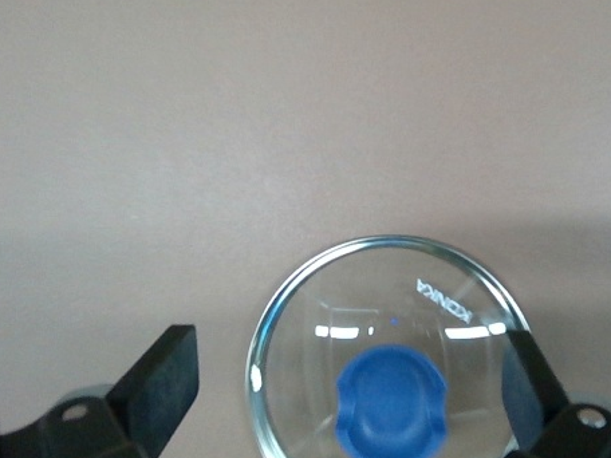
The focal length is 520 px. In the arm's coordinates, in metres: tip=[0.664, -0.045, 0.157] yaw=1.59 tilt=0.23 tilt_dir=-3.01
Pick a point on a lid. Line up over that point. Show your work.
Lid: at (377, 360)
Going straight down, the gripper lands at: (374, 300)
Gap right in the image ~ 0.004 m
Gap up in the image ~ -0.024 m
Image right, in the arm's axes = (cos(yaw), sin(yaw)) = (cos(1.59), sin(1.59)) = (-0.019, 1.000)
Image up, in the arm's axes = (-sin(yaw), cos(yaw)) = (-1.000, -0.019)
Move = gap right * image right + gap up * image up = 0.004 * (-0.019, 1.000) + (-0.024) * (-1.000, -0.019) = (0.024, 0.004) m
New position = tip + move = (0.664, -0.045) + (0.024, 0.004) = (0.688, -0.041) m
Distance to move = sqrt(0.024**2 + 0.004**2) = 0.024 m
Lined up to begin with (within 0.02 m)? 0.024 >= 0.02, so no
